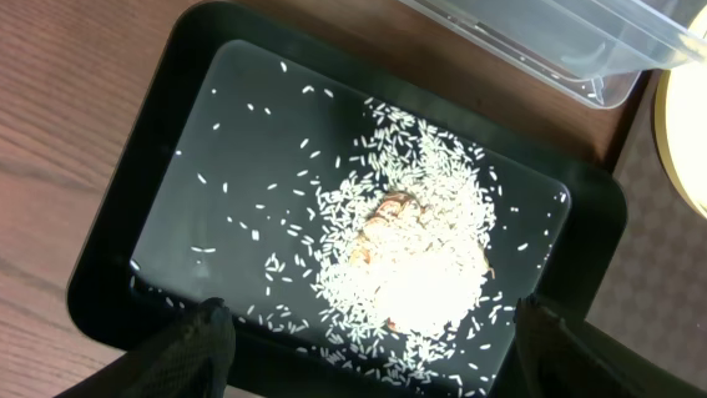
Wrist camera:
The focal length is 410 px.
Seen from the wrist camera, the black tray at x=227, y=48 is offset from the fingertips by 8.4 centimetres to the left.
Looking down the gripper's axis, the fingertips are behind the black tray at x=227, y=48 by 17.6 centimetres.
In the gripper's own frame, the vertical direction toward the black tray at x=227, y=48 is up.
